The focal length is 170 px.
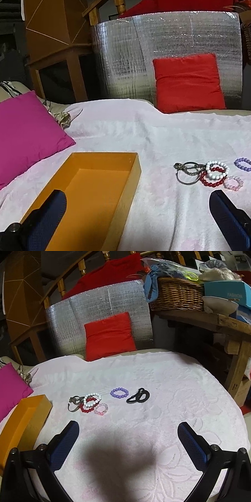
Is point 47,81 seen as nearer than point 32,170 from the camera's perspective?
No

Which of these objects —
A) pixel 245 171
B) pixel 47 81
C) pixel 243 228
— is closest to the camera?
pixel 243 228

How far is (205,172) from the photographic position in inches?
14.40

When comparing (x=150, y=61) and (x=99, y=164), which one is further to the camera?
(x=150, y=61)

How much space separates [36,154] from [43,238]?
59.8 centimetres

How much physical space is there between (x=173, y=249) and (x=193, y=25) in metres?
1.137

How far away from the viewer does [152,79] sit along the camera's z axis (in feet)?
3.703

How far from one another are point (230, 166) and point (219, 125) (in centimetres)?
25.9

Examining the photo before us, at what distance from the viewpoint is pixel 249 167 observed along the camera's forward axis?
0.336 metres

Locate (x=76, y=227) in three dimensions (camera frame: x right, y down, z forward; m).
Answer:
(-0.108, 0.212, 0.296)

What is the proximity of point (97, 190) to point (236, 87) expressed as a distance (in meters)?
1.090

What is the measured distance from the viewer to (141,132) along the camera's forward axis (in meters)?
0.651

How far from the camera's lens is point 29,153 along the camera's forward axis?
1.852ft

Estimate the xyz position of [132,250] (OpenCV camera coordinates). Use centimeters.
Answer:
(1.0, 22.0, 23.7)

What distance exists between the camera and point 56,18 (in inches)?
34.90

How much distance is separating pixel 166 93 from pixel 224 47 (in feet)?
1.725

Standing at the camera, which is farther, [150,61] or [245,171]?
[150,61]

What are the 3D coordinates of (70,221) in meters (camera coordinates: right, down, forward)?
(-0.126, 0.208, 0.315)

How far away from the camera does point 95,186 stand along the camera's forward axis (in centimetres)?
40.6

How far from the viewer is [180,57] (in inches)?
38.61

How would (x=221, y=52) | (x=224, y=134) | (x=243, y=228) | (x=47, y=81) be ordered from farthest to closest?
(x=47, y=81), (x=221, y=52), (x=224, y=134), (x=243, y=228)

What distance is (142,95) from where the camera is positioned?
1202mm

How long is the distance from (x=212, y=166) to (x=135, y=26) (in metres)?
0.993
